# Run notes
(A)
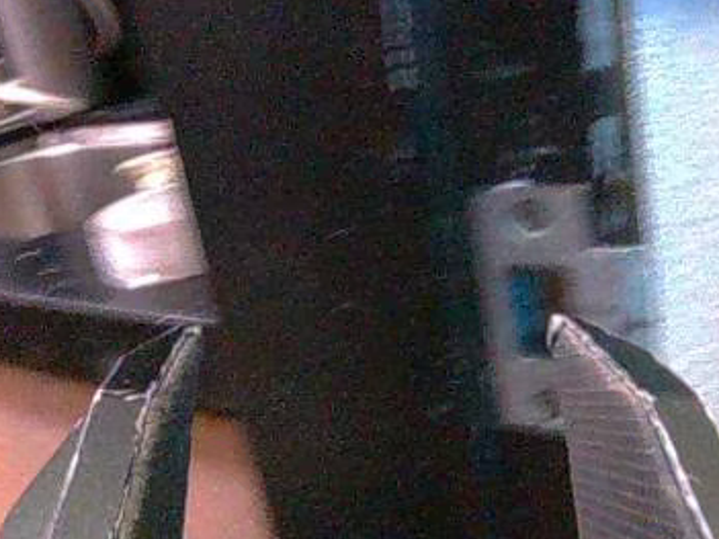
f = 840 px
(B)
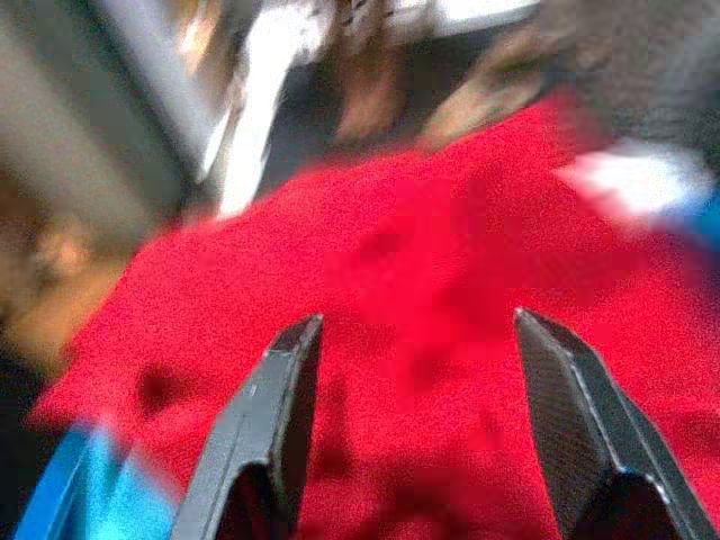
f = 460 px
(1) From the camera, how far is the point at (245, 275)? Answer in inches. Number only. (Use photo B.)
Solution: 6.3
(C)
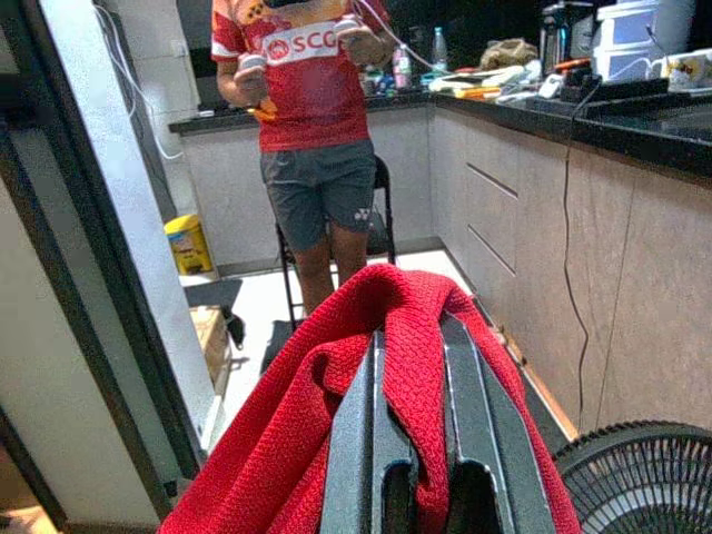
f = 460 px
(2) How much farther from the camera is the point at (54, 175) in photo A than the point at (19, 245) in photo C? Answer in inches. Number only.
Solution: 7.0
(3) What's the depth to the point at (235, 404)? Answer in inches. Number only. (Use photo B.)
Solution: 3.0
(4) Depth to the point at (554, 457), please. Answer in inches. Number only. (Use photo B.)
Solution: 3.4
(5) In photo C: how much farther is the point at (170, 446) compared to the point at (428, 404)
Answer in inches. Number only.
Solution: 38.8
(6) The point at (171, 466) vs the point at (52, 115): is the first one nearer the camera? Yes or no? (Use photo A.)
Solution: yes
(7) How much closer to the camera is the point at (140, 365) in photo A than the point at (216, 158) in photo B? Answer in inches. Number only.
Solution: 35.1
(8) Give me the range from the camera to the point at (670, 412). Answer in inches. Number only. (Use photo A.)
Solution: 3.4
